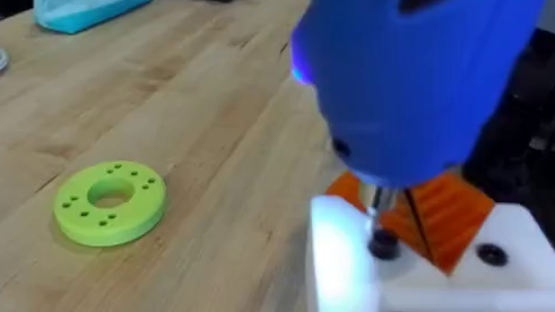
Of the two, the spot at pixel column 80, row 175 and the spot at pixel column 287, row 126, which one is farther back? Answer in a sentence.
My answer is the spot at pixel column 287, row 126.
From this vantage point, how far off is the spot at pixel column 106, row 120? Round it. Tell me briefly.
47 cm or so.
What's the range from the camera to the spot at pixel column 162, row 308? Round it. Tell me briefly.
Depth: 30 cm.
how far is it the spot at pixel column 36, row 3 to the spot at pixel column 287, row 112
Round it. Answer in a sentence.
The distance is about 40 cm.
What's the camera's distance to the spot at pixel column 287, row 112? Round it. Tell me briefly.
52 cm or so.
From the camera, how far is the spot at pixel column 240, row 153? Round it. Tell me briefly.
Maybe 44 cm.
